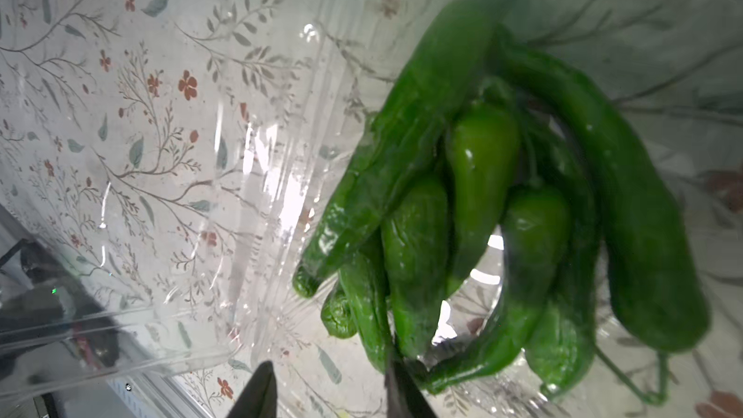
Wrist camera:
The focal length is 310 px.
The TCP must translate sideways to align with the container at (664, 8), by 9.4 cm right.
Lining my fingers up with the pepper at (536, 223) takes a sideways move of 5.3 cm right.
In the end effector frame, the vertical misalignment between the approach axis and the pepper at (536, 223) is 4.6 cm up.
The forward distance from the fingertips along the tool axis to the container at (664, 8) is 4.2 cm.
The pepper at (536, 223) is at a depth of 8.3 cm.
Relative to where the jaws point in the wrist view, the container at (664, 8) is 9.4 cm up.
